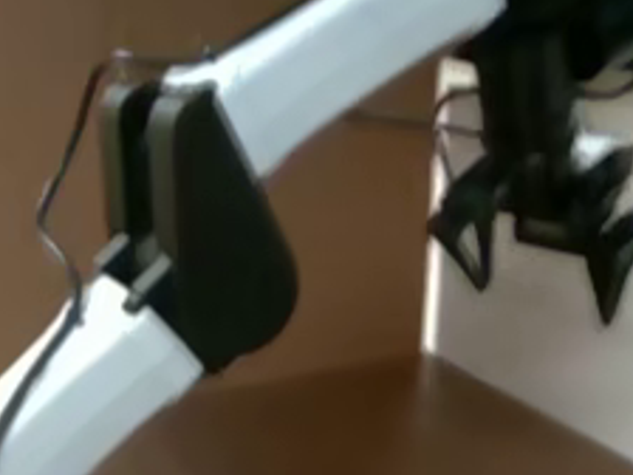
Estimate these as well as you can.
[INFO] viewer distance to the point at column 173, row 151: 0.401 metres.
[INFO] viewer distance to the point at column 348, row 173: 1.126 metres.
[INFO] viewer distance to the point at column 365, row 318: 1.189 metres.
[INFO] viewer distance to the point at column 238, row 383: 1.106 metres.
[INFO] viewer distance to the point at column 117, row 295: 0.436 metres.
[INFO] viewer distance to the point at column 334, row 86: 0.458 metres.
